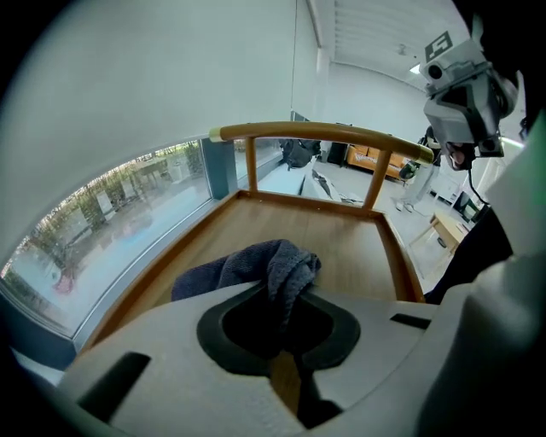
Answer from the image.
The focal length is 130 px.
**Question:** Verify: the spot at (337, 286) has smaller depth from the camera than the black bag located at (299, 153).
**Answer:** yes

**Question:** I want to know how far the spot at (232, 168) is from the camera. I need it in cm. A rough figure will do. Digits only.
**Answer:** 56

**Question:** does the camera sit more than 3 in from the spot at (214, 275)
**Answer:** yes

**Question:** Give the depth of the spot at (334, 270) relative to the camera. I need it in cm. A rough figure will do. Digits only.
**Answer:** 13

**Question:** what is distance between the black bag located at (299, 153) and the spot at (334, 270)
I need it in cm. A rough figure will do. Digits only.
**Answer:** 128

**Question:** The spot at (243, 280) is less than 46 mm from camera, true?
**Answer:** no

